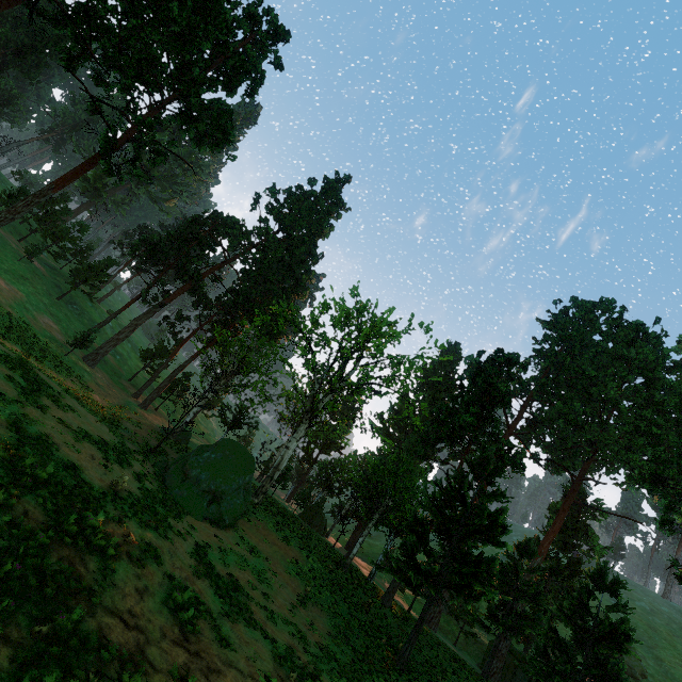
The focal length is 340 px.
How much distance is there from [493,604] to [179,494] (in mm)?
25871

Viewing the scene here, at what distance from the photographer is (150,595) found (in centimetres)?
1072

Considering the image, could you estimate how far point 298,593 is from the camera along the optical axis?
818 inches

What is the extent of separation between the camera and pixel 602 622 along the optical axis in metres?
21.9

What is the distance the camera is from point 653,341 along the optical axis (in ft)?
143

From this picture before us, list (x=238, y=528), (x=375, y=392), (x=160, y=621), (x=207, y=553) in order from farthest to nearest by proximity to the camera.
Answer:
1. (x=375, y=392)
2. (x=238, y=528)
3. (x=207, y=553)
4. (x=160, y=621)

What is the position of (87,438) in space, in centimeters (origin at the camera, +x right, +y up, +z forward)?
(-1288, -496, 1736)

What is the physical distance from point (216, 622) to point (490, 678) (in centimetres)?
3497

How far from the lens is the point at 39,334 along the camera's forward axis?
101 feet

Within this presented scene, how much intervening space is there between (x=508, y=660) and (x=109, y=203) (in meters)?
98.0

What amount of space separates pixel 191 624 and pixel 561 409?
43.1 metres

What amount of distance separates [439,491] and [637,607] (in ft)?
252

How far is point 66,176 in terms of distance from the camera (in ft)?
87.7

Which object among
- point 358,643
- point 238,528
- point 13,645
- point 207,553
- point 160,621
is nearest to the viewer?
point 13,645

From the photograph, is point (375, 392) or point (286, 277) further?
point (286, 277)

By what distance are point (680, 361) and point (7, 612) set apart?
67050 millimetres

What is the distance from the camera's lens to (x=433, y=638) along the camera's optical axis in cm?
2553

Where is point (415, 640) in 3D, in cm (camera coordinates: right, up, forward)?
(434, -1757, 1997)

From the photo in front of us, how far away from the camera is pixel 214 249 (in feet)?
153

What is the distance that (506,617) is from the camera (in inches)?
1143

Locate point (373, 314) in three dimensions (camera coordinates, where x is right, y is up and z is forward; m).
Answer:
(3.22, 2.59, 33.78)

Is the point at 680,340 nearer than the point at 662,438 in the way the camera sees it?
No
